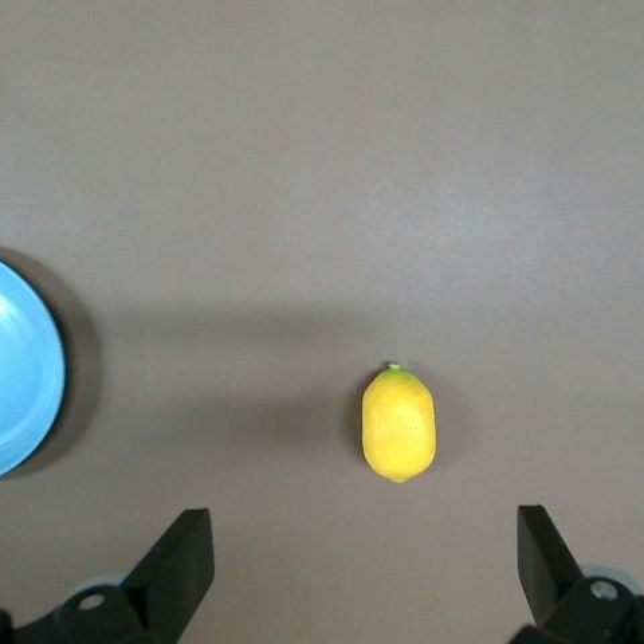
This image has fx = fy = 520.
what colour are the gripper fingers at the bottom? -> the gripper fingers are black.
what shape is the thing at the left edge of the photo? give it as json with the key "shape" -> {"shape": "round"}
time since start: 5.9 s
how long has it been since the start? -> it's been 5.9 s since the start.
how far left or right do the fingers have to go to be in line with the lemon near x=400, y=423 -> 0.013 m right
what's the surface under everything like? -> it's a plain, smooth greyish-brown surface.
